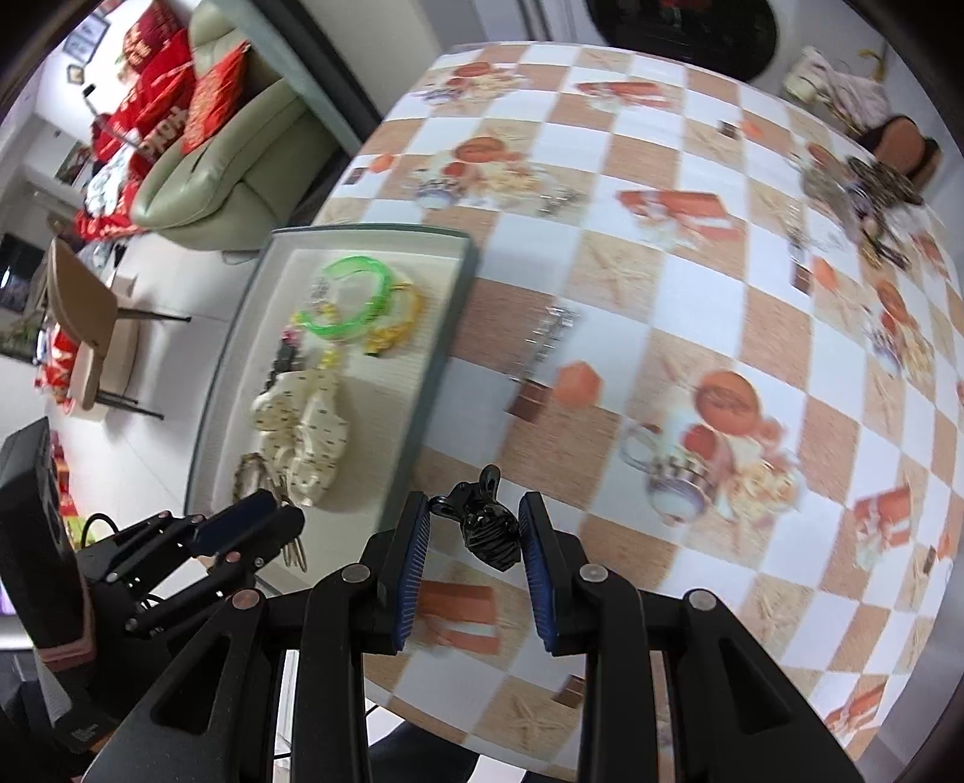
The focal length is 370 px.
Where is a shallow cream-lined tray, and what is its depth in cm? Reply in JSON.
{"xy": [386, 395], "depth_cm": 26.3}
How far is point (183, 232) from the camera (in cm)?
93.0
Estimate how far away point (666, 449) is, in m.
0.209
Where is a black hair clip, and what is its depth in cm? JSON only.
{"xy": [490, 528], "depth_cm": 11.2}
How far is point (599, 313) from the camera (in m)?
0.235
